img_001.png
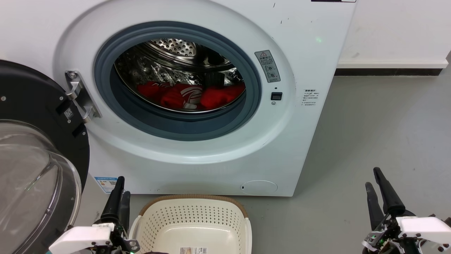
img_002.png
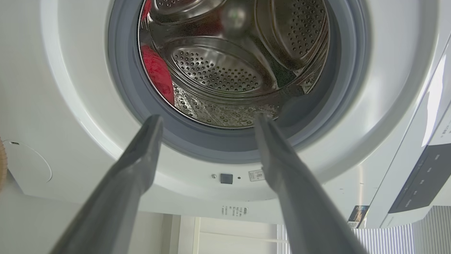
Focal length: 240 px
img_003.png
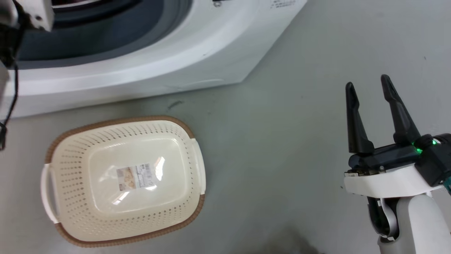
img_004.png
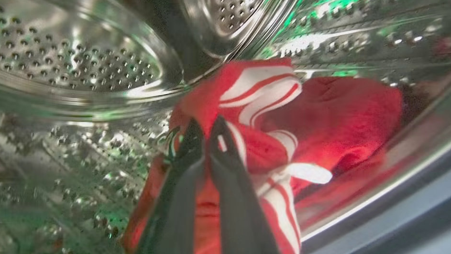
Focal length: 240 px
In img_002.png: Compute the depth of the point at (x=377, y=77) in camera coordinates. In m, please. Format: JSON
{"value_m": 0.31}

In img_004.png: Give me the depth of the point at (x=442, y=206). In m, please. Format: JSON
{"value_m": 0.15}

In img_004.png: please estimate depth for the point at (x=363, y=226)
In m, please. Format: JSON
{"value_m": 0.17}

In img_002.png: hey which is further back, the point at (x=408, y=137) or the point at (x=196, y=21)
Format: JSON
{"value": "point at (x=196, y=21)"}

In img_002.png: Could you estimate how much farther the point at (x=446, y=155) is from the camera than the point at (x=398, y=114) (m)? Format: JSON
{"value_m": 0.05}

